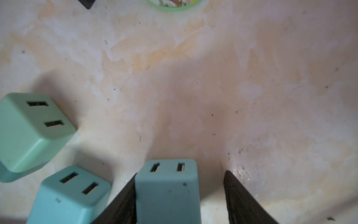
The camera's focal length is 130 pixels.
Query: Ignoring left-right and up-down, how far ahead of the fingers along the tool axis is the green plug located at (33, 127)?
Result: 0.7 cm
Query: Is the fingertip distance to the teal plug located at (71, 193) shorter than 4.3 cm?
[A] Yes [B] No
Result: [B]
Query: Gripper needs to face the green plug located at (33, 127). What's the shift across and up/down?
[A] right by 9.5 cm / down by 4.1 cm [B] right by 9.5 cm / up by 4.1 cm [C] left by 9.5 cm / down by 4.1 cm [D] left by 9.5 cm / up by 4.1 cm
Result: [D]
